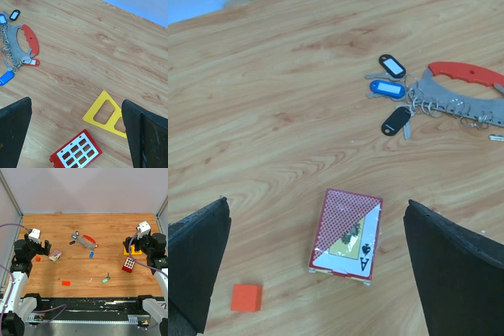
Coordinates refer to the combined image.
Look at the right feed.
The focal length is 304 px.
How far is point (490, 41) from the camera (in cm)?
44.4
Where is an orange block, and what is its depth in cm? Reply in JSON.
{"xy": [245, 297], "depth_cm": 30.1}
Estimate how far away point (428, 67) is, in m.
0.428
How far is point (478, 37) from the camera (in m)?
0.449
